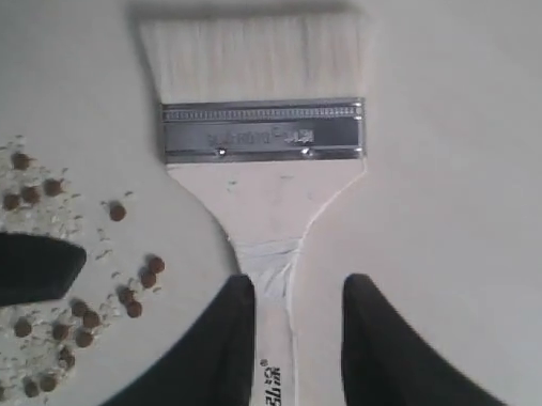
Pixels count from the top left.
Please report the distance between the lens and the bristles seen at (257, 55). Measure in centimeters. 25.2 centimeters
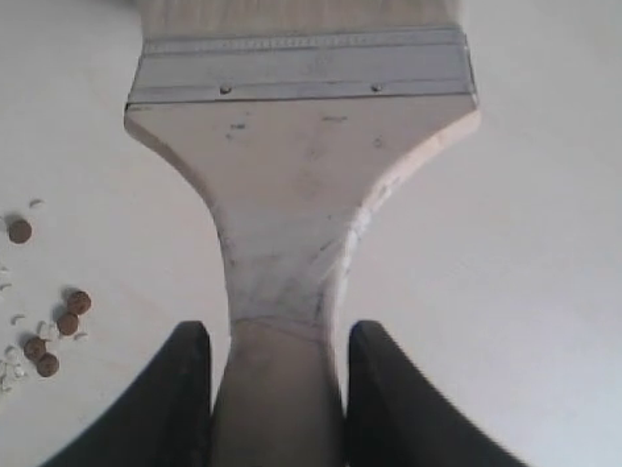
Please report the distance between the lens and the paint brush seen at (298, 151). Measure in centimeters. 11.6 centimeters
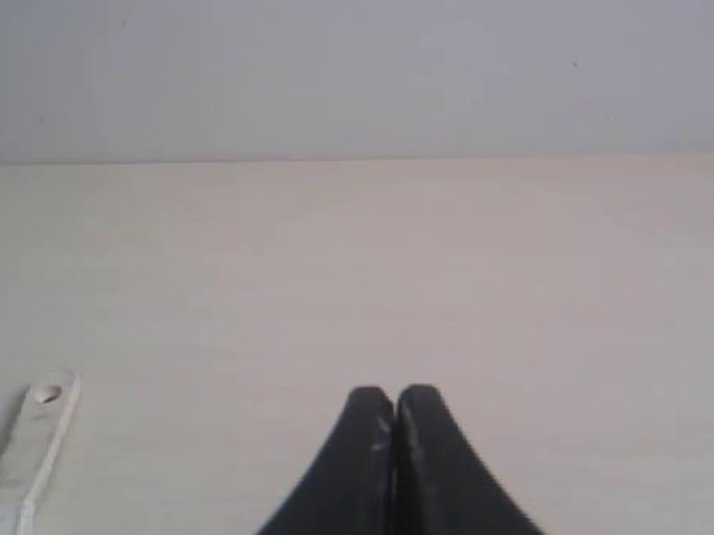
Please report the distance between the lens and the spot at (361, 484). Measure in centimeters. 8.9 centimeters
